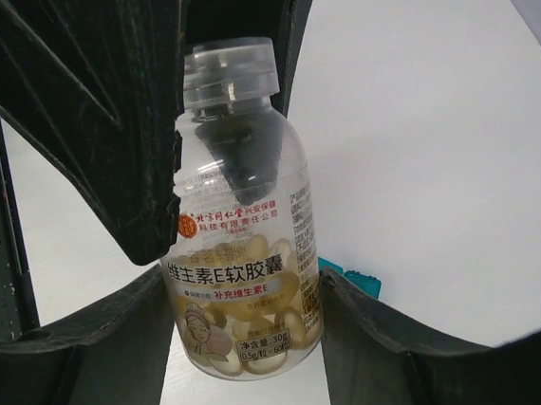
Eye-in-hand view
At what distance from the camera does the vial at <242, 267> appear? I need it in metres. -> About 0.098 metres
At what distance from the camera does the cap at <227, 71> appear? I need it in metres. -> About 0.094 metres
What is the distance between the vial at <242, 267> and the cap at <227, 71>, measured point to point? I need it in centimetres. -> About 5.0 centimetres
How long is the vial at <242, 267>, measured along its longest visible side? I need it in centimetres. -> About 9.4 centimetres
